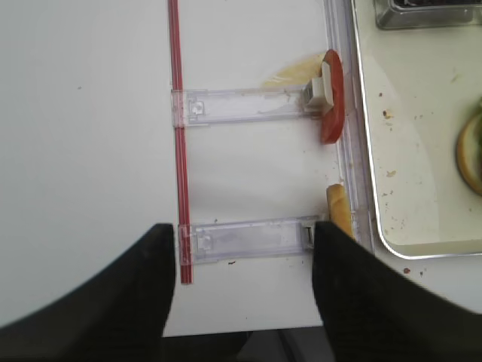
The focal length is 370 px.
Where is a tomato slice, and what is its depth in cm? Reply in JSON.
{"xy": [334, 120], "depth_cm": 33.3}
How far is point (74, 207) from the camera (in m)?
0.36
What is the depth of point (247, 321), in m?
0.35
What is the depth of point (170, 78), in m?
0.38
